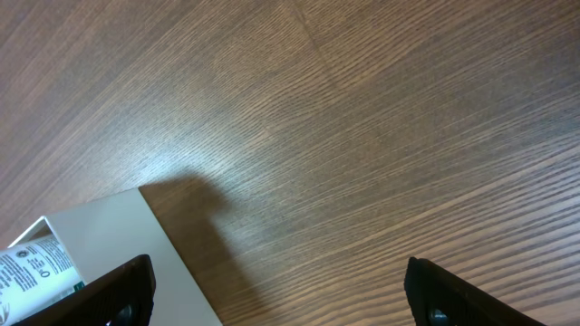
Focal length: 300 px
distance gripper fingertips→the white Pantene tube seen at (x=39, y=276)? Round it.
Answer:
roughly 25 centimetres
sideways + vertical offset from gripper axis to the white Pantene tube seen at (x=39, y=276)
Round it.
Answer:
left 20 centimetres; down 11 centimetres
